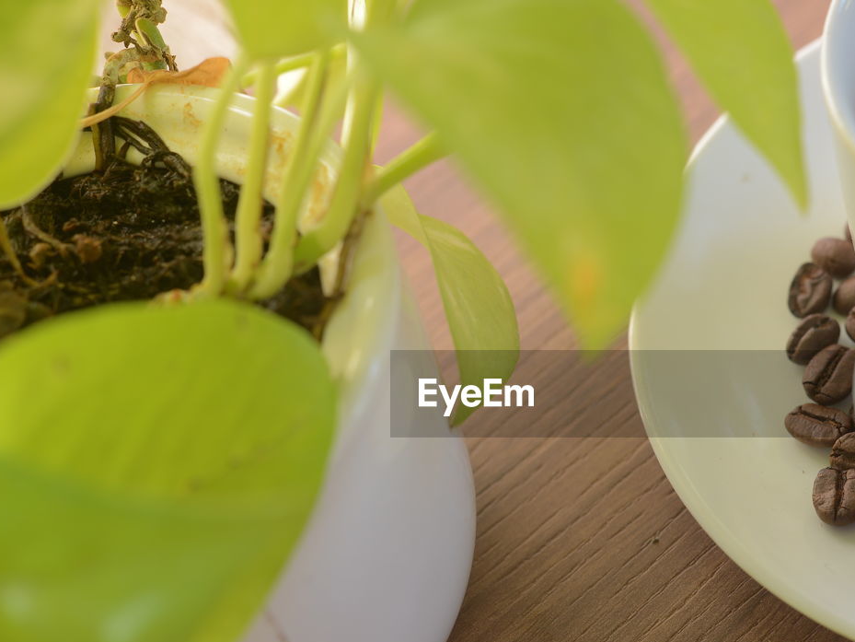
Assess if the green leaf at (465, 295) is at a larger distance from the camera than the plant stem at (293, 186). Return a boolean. true
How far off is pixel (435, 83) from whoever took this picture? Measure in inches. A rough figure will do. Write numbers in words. seven inches
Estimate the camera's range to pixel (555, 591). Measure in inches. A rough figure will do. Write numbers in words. ten inches
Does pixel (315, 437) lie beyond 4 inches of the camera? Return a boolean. true
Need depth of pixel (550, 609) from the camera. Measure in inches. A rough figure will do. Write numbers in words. ten inches
